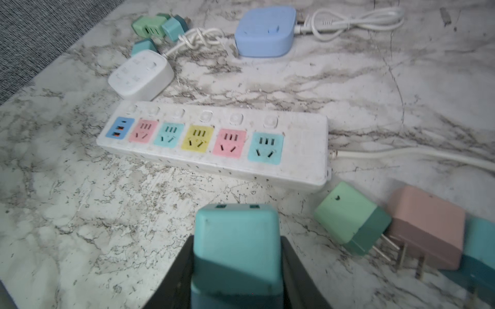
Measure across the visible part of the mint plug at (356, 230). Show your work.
True span: about 4.4 cm
Edges: (343, 247), (377, 205)
Span in the image = sqrt((377 - 343)^2 + (247 - 205)^2) = 54 px
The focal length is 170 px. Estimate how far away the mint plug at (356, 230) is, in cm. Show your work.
Depth = focal length * true span / span in the image = 170 * 4.4 / 54 = 13.9 cm
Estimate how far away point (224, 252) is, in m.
0.077
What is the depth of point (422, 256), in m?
0.137
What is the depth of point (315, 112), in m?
0.238
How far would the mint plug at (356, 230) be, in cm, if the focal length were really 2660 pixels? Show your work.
Depth = focal length * true span / span in the image = 2660 * 4.4 / 54 = 216.7 cm
